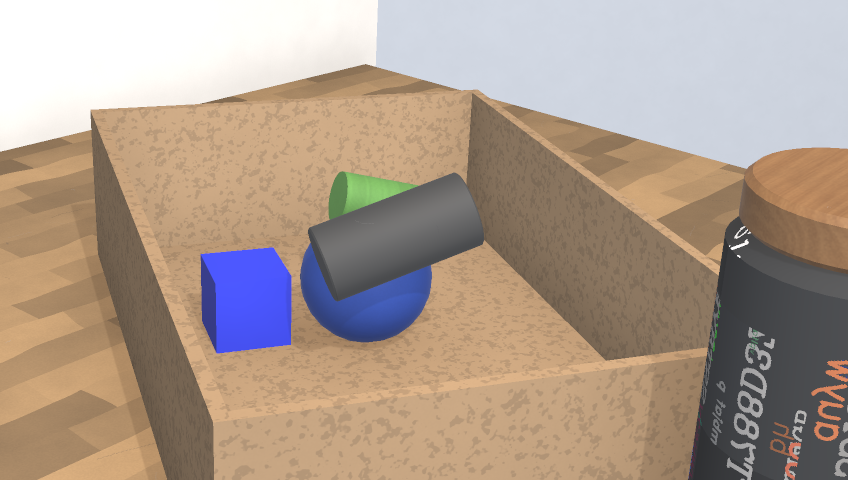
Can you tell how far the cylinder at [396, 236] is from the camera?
497 mm.
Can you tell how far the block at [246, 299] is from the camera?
536 mm.
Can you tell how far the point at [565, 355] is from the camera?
555 mm.
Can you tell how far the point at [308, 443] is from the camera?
365 mm.
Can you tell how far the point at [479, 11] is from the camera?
3100 mm.
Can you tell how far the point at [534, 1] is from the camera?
3096 mm.
